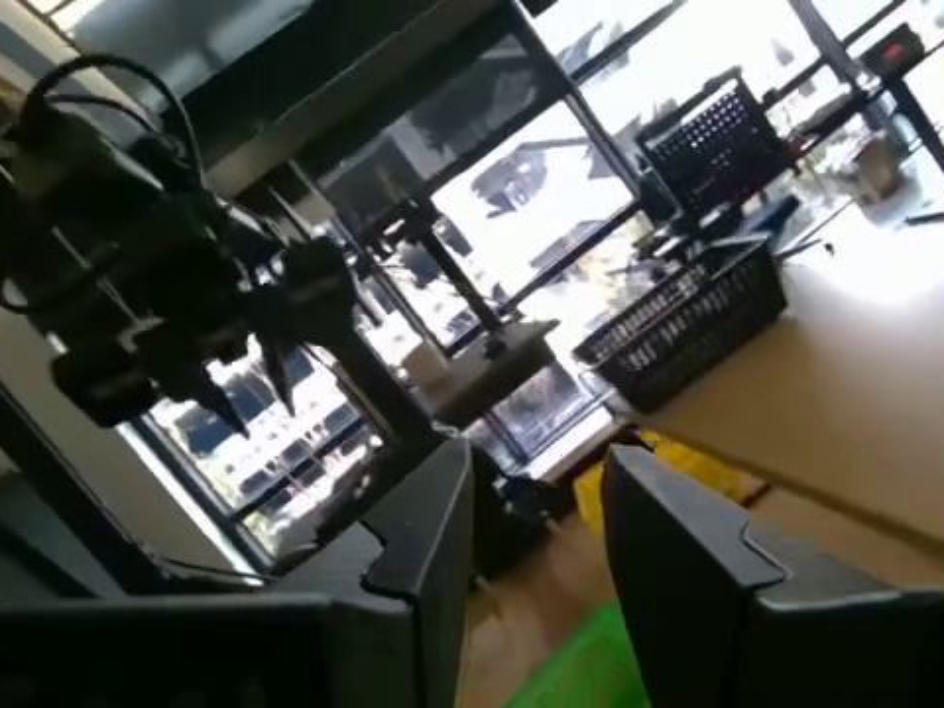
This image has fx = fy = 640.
[INFO] fingertip aim correction toward the green basket located at (589, 677) (meters; positive means left and down): -0.065, +0.309
[INFO] the black basket located at (718, 301) lateral offset from jaws (meters; positive means left): -0.163
[INFO] axial distance tip to the green basket located at (589, 677) (meters): 0.239
[INFO] camera depth of the black basket located at (718, 301) (meters): 0.463
